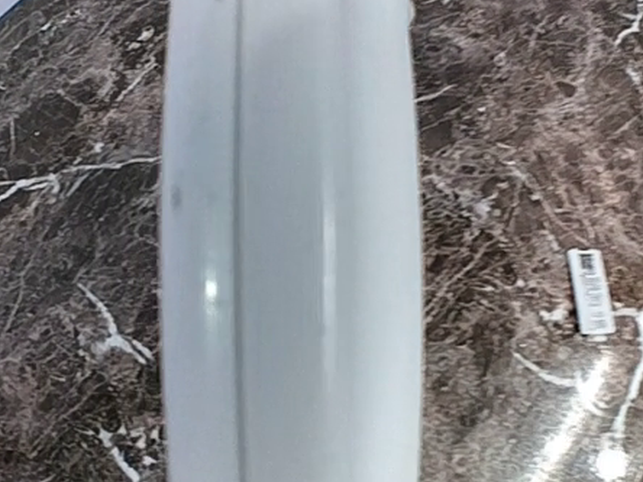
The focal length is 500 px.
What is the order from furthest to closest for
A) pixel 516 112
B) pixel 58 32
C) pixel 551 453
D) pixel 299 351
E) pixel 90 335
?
pixel 58 32
pixel 516 112
pixel 90 335
pixel 551 453
pixel 299 351

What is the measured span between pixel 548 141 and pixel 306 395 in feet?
1.044

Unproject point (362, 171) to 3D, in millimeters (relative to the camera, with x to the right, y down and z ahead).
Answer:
(5, -9, 61)

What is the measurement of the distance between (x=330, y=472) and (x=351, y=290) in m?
0.023

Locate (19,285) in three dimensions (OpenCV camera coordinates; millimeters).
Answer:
(-199, 29, 285)

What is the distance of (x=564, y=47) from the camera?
35.2cm

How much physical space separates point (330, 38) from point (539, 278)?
0.264 m

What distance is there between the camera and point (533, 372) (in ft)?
0.863

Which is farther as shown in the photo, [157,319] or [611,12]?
[611,12]

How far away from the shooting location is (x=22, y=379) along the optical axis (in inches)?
10.33

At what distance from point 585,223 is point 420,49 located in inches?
6.75

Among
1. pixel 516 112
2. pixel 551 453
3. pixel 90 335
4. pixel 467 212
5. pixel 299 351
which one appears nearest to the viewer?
pixel 299 351

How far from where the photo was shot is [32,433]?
251mm

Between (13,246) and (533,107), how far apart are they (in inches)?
14.90

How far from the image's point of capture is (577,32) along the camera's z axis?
0.359m

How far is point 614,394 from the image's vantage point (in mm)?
256

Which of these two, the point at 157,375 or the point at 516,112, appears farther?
the point at 516,112

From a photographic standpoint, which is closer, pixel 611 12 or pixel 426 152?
pixel 426 152

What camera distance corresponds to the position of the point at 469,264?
287mm

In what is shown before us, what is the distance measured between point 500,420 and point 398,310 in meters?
0.231

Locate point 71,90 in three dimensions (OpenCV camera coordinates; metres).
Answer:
(-0.193, -0.119, 0.342)

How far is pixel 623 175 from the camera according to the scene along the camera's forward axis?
30.9 centimetres

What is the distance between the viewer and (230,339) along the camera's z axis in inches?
2.34
